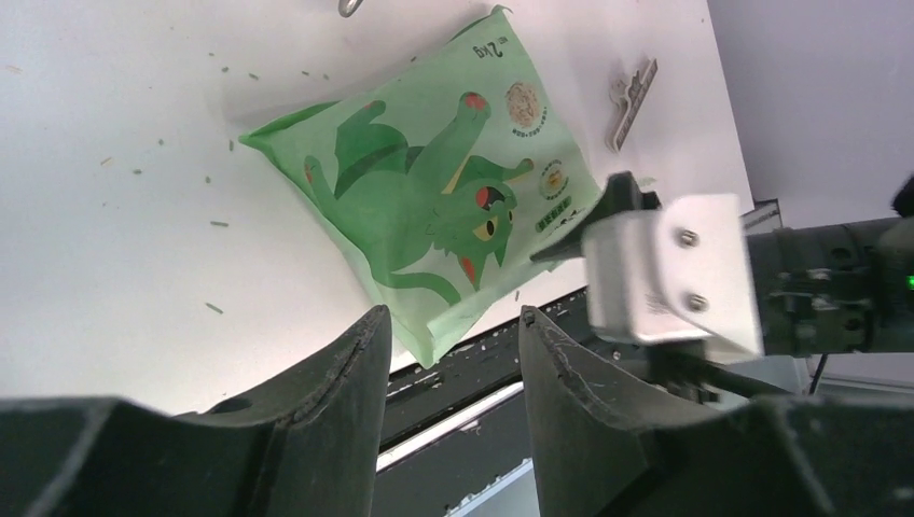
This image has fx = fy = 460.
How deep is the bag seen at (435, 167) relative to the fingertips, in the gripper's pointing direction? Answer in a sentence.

Along the tool axis, the bag seen at (435, 167) sits beyond the tool tip by 19.8 cm.

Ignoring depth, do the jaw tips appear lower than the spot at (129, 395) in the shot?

No.

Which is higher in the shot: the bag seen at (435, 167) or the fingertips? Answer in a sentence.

In the shot, the bag seen at (435, 167) appears higher than the fingertips.

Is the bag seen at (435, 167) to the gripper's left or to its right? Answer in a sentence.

To bring the tool in line with the bag seen at (435, 167), nudge it left.

